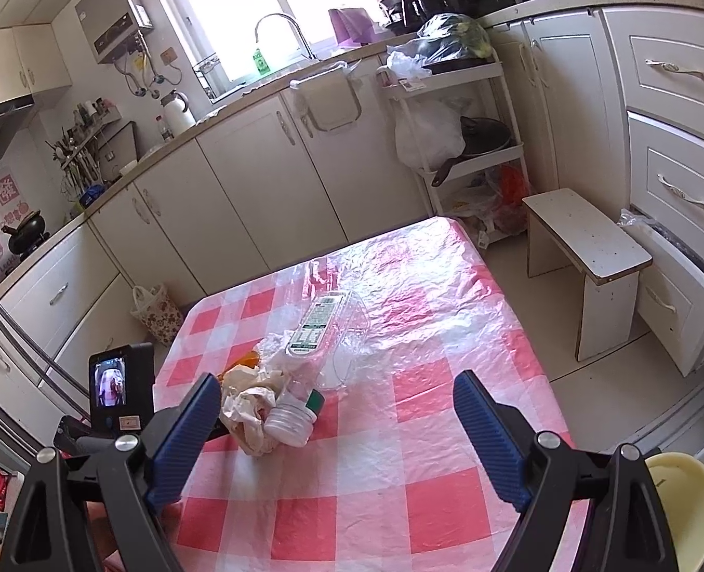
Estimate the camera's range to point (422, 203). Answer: around 118.8 cm
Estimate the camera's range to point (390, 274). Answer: around 41.8 cm
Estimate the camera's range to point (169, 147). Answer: around 101.9 cm
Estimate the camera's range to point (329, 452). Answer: around 24.6 cm
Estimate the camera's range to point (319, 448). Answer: around 25.4 cm
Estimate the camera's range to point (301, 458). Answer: around 25.0 cm
